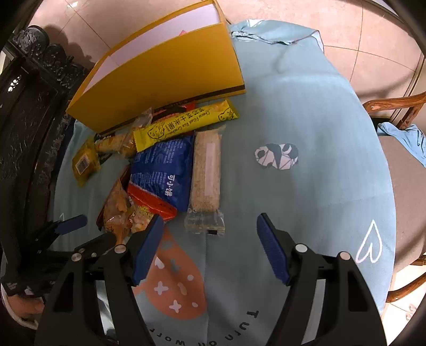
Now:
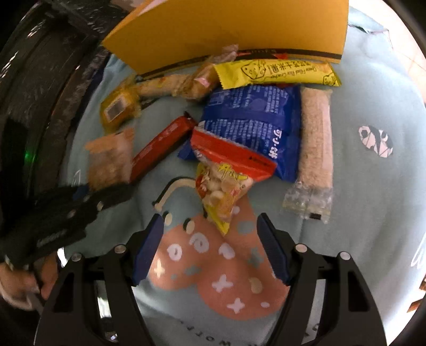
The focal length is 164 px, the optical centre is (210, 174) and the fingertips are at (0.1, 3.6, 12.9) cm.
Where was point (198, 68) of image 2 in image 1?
[127, 133]
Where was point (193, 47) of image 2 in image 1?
[124, 112]
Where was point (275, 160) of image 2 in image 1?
[170, 197]
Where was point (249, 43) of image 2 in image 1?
[165, 100]
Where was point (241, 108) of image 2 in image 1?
[149, 163]
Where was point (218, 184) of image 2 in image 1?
[138, 217]
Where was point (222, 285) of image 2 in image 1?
[161, 289]
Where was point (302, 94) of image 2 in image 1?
[195, 139]
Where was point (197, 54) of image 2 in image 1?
[130, 116]
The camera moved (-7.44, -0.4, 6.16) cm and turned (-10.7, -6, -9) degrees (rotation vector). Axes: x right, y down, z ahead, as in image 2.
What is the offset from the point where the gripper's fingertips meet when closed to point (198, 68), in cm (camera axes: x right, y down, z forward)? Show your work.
Match in image 1: (127, 133)
Lens distortion: too large to triangulate
Estimated depth ~ 15.3 cm
Right of the camera ~ -1.4 cm
Down from the camera ~ -11.6 cm
Offset = (right, down, depth) - fingertips = (-1.4, -11.6, 15.3) - (0.1, 3.6, 12.9) = (-1.5, -15.2, 2.4) cm
Is that point where the fingertips would close? no
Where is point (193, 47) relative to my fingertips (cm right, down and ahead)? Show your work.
Match in image 1: (124, 112)
Lens distortion: too large to triangulate
Estimated depth ~ 16.9 cm
Right of the camera ~ -2.3 cm
Down from the camera ~ -16.8 cm
Offset = (right, down, depth) - fingertips = (-2.3, -16.8, 16.9) - (0.1, 3.6, 12.9) = (-2.4, -20.4, 4.0) cm
Is that point where the fingertips would close? no
